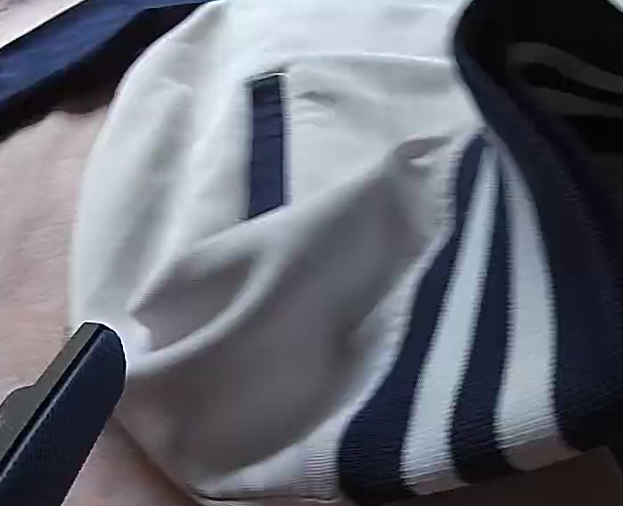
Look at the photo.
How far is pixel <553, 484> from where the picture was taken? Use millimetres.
113
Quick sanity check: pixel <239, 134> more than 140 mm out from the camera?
yes
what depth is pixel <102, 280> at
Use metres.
0.187
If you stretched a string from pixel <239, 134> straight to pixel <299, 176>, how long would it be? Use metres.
0.048
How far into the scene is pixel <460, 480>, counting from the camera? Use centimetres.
8.8
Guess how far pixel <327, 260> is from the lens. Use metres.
0.149
